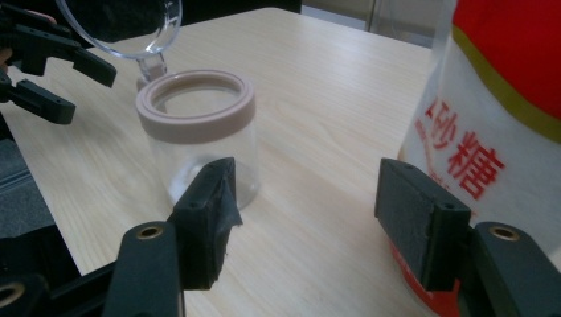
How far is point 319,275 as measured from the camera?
0.193 meters

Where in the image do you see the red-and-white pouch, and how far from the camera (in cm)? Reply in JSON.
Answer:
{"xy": [503, 112], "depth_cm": 10.3}

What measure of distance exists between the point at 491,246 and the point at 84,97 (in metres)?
0.452

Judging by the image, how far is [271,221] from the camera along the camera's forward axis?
0.227m

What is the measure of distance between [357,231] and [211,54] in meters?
0.401

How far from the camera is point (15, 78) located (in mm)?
415

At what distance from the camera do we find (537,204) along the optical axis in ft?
0.331

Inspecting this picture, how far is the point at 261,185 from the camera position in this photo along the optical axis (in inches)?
10.08

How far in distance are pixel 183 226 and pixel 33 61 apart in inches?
12.48

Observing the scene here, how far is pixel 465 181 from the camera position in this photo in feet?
0.393

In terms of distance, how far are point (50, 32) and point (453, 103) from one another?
0.358 m

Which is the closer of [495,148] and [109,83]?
[495,148]

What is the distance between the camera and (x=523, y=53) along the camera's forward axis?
0.095 m

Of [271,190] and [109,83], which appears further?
[109,83]

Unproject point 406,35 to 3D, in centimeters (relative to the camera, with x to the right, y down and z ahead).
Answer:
(67.5, -65.7, 151.9)

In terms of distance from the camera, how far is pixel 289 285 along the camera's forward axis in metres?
0.188

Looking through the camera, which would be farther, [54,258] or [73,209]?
[54,258]

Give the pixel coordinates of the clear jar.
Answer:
[199, 135]

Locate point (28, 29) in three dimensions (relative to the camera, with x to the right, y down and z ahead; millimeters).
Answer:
(-233, -120, 265)
